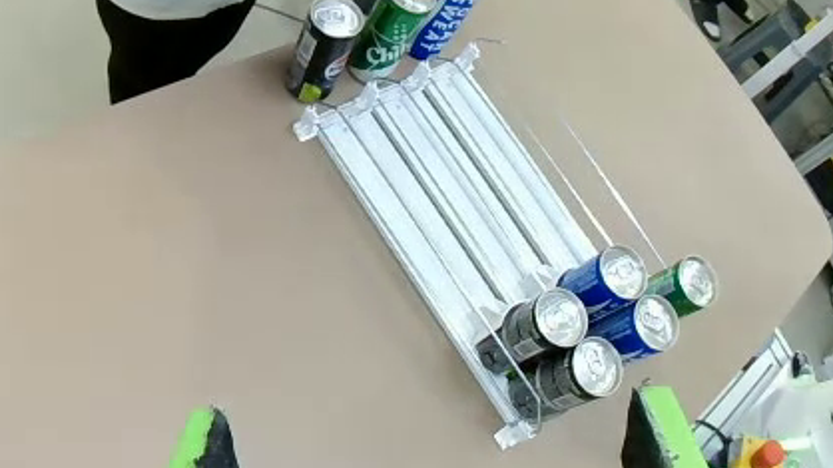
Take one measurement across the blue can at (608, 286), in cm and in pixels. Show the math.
True size ≈ 5.0 cm
Edge pixels: (592, 259), (621, 307)
Apparent size = √((621 − 592)² + (307 − 259)²) = 56 px
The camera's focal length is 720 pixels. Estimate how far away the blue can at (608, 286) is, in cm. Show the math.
Depth = focal length × true size / apparent size = 720 × 5.0 / 56 = 64.3 cm
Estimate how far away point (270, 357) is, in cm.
62.1
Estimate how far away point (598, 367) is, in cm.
58.2
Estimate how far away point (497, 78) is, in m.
0.848
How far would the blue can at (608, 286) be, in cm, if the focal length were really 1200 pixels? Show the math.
Depth = focal length × true size / apparent size = 1200 × 5.0 / 56 = 107.1 cm
